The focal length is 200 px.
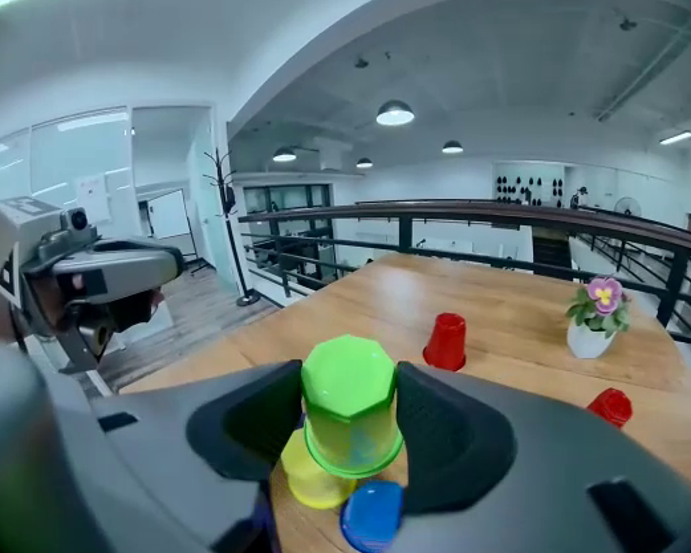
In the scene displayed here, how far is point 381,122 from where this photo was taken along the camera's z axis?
7.405 ft

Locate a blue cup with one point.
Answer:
(374, 516)

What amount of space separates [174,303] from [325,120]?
4864 mm

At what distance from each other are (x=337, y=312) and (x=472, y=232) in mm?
5589

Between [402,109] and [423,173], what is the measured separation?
144.47 inches

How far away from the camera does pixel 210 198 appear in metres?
2.157

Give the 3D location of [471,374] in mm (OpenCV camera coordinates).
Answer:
(194, 154, 264)

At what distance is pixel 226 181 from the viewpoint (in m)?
1.833

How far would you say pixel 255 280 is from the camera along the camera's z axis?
2.584m

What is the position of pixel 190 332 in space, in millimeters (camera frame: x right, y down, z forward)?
(-1578, 578, 1737)

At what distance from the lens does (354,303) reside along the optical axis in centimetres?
51.2

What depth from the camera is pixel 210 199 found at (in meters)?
2.156

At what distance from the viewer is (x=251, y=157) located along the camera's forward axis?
4207 mm

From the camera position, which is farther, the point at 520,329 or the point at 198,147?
the point at 198,147

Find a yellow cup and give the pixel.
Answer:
[308,474]

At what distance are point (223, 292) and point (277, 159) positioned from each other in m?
3.035

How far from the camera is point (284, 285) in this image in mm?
2056

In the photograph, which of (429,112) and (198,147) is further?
(429,112)
